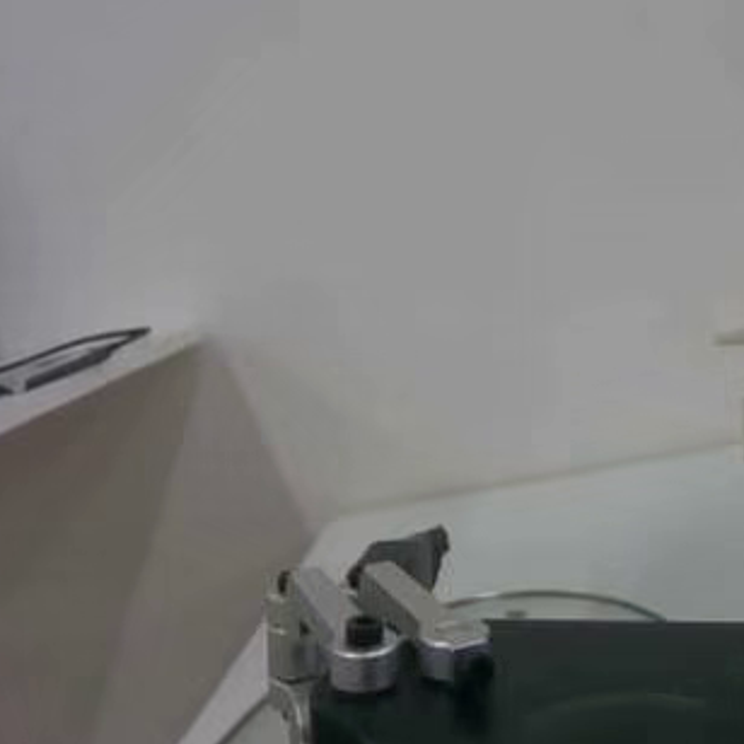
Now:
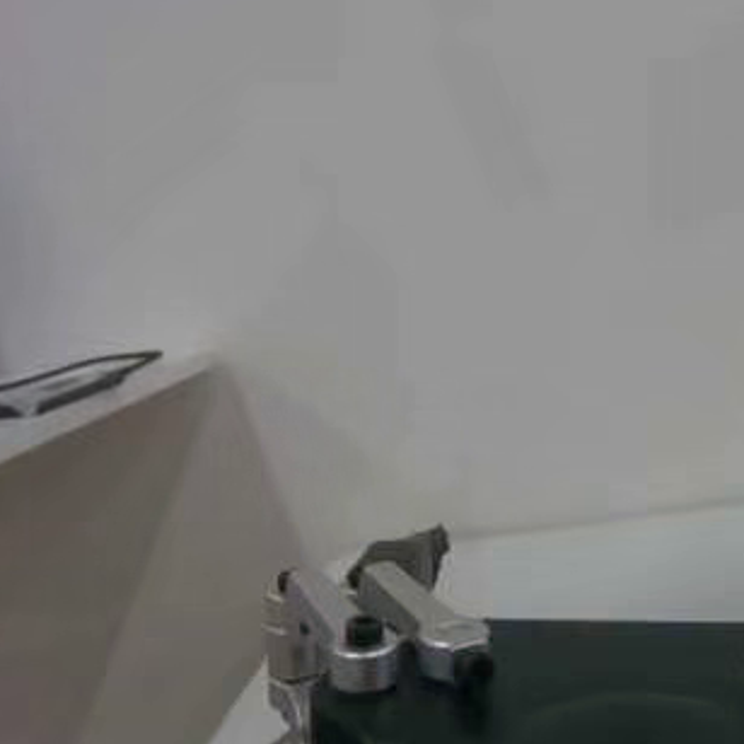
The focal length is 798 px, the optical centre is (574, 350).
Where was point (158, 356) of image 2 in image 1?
[145, 332]
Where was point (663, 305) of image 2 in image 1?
[641, 256]
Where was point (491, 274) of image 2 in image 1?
[469, 234]
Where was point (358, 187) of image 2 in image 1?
[333, 155]
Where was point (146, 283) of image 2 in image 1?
[131, 263]
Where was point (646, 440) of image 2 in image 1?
[631, 391]
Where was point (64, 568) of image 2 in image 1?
[73, 546]
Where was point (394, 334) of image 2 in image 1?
[378, 299]
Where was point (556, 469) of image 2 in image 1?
[545, 424]
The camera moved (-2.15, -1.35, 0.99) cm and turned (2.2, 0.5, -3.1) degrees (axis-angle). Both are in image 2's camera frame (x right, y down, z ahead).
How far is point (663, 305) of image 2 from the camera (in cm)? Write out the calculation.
In image 1: (641, 256)
Lens distortion: small
Without the rotation = (641, 256) rotated by (-2.2, -0.5, 3.1) degrees = (638, 291)
Shift in x = 638 - 663 = -25 px
Pixels from centre = 638 - 574 = 64 px
Depth = (focal length * move right - pixels from centre * move ahead) / shift = (798 * (-2.15) - 64 * 0.99) / (-25) = (-1715.7 - 63.36) / (-25) = -1779.06 / (-25) = 71.2 cm
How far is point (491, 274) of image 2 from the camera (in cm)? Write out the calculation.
In image 1: (469, 234)
Lens distortion: small
Without the rotation = (469, 234) rotated by (-2.2, -0.5, 3.1) degrees = (468, 259)
Shift in x = 468 - 491 = -23 px
Pixels from centre = 468 - 574 = -106 px
Depth = (focal length * move right - pixels from centre * move ahead) / shift = (798 * (-2.15) - (-106) * 0.99) / (-23) = (-1715.7 - (-104.94)) / (-23) = -1610.76 / (-23) = 70.0 cm
